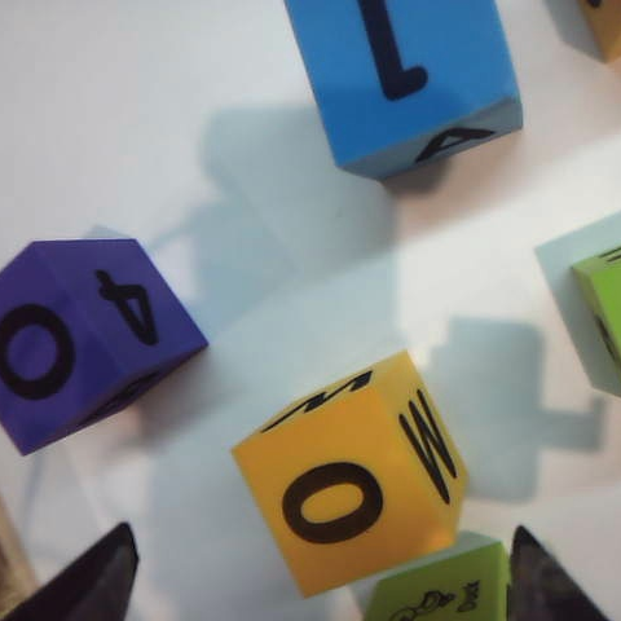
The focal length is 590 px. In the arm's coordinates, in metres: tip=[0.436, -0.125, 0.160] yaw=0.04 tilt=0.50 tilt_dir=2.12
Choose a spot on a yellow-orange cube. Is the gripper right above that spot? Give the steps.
Yellow-orange cube: pixel (356, 475)
Spot straight below the gripper: (414, 424)
Error right in the image ≈ -0.015 m
Error up in the image ≈ -0.013 m
Image right, in the arm's axes = (cos(yaw), sin(yaw)) = (cos(0.04), sin(0.04)) = (0.999, 0.040)
Image up, in the arm's axes = (-sin(yaw), cos(yaw)) = (-0.040, 0.999)
Move = error right × image right + error up × image up = -0.015 × (0.999, 0.040) + (-0.013) × (-0.040, 0.999) = (-0.014, -0.014) m
Goal = tip + move = (0.436, -0.125) + (-0.014, -0.014) = (0.422, -0.139) m
Length of the move = √((-0.014)² + (-0.014)²) = 0.01980 m
Lined up (within 0.02 m)? 0.01980 < 0.02, so yes
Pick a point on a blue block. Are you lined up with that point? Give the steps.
Blue block: pixel (413, 76)
Spot straight below the gripper: (414, 424)
Error right in the image ≈ 0.000 m
Error up in the image ≈ 0.093 m
Image right, in the arm's axes = (cos(yaw), sin(yaw)) = (cos(0.04), sin(0.04)) = (0.999, 0.040)
Image up, in the arm's axes = (-sin(yaw), cos(yaw)) = (-0.040, 0.999)
Move = error right × image right + error up × image up = 0.000 × (0.999, 0.040) + 0.093 × (-0.040, 0.999) = (-0.004, 0.093) m
Goal = tip + move = (0.436, -0.125) + (-0.004, 0.093) = (0.432, -0.032) m
Length of the move = √((-0.004)² + 0.093²) = 0.093 m
Lined up (within 0.02 m)? 0.093 ≥ 0.02, so no
